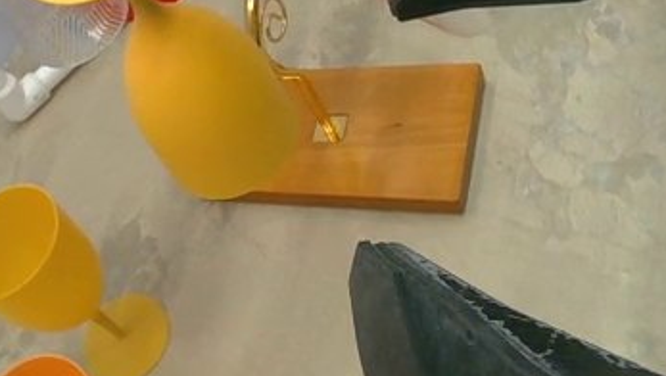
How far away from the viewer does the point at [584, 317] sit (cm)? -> around 54.6 cm
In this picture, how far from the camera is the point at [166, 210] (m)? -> around 0.685 m
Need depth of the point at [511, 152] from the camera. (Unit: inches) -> around 24.4 in
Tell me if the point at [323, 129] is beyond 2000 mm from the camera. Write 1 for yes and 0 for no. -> 0
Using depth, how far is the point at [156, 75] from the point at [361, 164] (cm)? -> around 26.6 cm
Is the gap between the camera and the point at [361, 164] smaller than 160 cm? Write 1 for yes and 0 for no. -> 1
